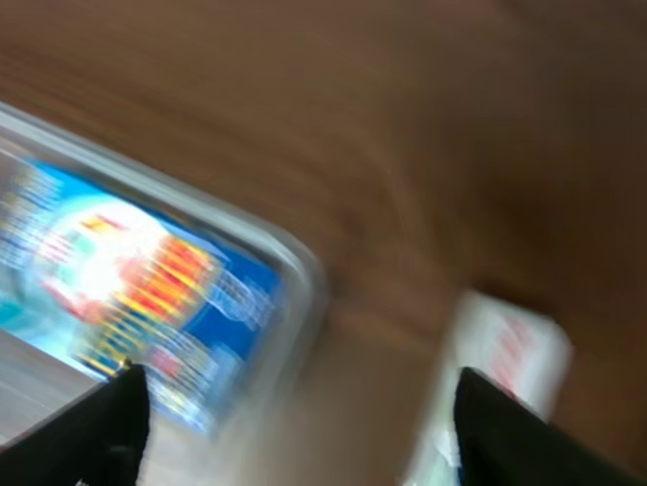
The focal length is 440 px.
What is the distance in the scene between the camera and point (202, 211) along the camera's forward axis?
0.942 ft

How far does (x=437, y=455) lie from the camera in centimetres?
24.2

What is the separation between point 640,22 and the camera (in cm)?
29.7

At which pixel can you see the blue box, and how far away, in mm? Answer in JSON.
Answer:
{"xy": [116, 292], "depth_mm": 253}

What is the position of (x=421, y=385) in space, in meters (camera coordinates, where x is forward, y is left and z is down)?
(0.272, -0.060, 0.087)

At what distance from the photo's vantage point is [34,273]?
25.7 cm

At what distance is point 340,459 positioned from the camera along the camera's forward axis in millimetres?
268

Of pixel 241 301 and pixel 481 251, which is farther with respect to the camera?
pixel 481 251

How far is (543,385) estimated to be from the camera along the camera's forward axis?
270 mm

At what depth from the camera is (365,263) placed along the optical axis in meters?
0.282

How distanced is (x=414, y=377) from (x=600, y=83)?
22.6cm

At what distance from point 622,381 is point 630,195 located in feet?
0.377

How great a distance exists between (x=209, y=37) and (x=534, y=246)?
25.9 centimetres

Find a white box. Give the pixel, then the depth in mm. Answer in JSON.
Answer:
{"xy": [500, 365], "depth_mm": 245}

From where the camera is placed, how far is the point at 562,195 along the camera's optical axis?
28.5 cm

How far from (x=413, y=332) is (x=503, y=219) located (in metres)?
0.092

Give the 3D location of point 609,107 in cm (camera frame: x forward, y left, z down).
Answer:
(29.1, -18.5, -8.8)
